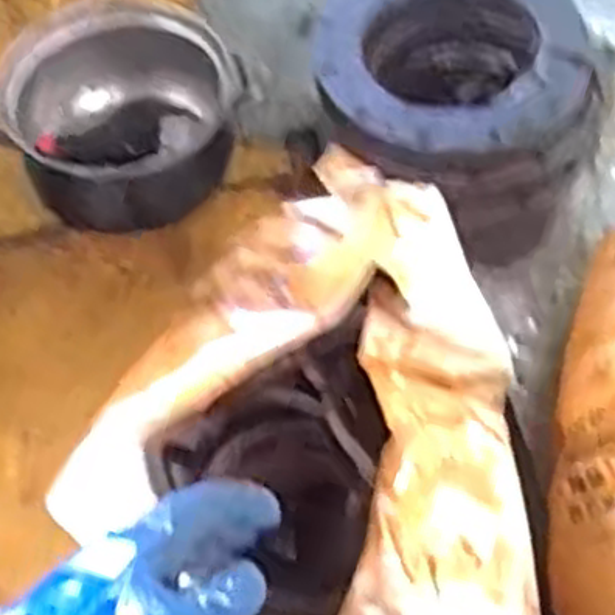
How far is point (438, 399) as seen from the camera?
741 mm

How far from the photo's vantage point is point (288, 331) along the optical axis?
68.7cm

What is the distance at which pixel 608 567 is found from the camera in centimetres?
76.8

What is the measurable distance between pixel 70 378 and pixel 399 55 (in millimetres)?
422

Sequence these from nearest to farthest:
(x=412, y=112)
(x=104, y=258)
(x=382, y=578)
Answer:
(x=382, y=578)
(x=412, y=112)
(x=104, y=258)

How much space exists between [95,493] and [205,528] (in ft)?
0.37

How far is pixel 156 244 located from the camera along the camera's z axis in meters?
1.04

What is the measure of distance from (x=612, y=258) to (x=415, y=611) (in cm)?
44.7

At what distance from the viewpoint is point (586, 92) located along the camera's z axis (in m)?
0.93

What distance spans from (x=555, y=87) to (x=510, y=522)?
1.297 ft

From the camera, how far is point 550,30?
94.1cm

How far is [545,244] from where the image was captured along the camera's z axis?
1.01m

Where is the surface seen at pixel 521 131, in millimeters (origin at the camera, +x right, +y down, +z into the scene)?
(178, -146, 905)

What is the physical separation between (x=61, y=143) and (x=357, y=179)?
0.43m

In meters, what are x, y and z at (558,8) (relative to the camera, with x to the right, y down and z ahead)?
(0.220, -0.261, 0.958)

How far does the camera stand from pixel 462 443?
0.70m

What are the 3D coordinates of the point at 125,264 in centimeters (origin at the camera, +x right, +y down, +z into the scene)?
(-17.4, -4.0, 102.3)

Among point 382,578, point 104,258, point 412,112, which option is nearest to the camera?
point 382,578

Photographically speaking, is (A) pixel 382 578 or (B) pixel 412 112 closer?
(A) pixel 382 578

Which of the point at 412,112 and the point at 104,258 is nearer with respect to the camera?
the point at 412,112

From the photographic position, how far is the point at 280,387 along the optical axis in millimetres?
793

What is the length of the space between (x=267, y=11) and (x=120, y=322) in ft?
1.23
